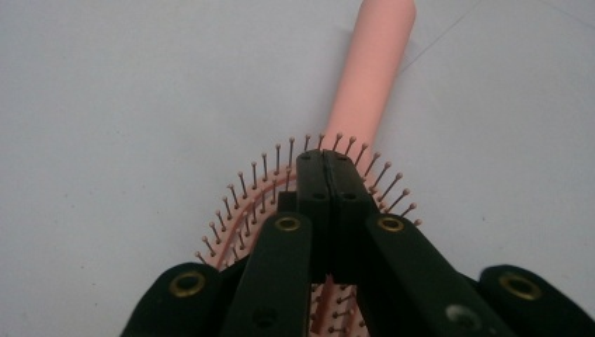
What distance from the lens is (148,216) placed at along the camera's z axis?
0.402 feet

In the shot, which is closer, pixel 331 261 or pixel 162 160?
pixel 331 261

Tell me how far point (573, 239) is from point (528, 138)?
0.05 metres

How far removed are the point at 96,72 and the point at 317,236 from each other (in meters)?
0.14

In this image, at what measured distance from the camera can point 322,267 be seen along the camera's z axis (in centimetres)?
8.0

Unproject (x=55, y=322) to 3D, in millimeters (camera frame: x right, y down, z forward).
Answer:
(-83, 53, 104)

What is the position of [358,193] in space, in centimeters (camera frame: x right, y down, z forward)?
(1.6, 0.7, 8.1)

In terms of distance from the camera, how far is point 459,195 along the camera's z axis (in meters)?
0.14

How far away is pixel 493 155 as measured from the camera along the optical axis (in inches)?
5.87

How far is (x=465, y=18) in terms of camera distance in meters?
0.19

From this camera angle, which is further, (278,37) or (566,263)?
(278,37)

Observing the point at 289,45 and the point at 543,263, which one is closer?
the point at 543,263

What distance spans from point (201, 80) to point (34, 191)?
8.5cm

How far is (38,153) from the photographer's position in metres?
0.13

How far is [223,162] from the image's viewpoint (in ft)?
0.45

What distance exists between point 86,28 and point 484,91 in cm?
22.0

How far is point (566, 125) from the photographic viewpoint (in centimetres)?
16.1
